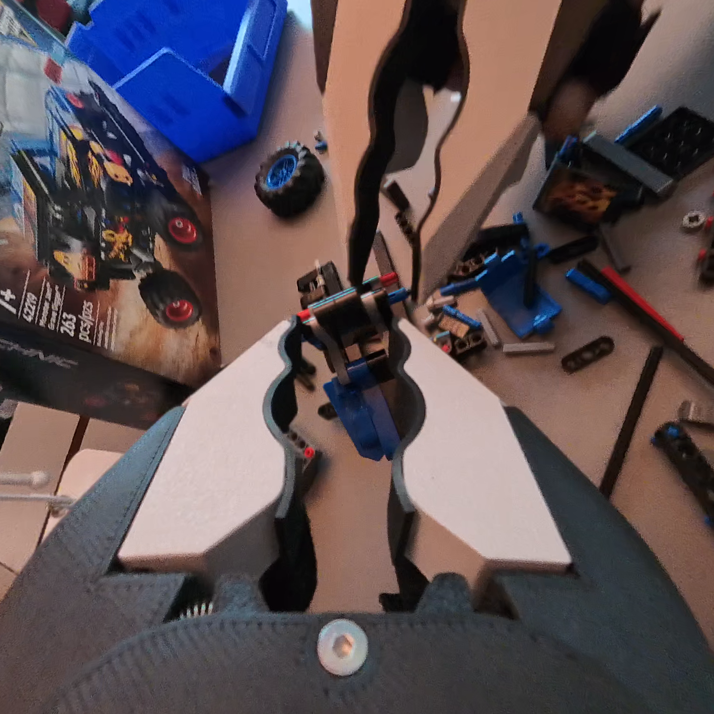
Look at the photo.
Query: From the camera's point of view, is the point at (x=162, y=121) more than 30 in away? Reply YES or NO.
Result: NO
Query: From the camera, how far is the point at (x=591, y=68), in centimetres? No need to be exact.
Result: 12
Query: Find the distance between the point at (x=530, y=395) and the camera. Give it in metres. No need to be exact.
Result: 0.20
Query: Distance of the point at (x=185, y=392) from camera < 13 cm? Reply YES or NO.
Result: NO
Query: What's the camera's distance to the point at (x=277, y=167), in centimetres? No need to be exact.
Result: 33
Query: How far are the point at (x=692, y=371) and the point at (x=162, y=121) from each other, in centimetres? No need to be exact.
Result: 45
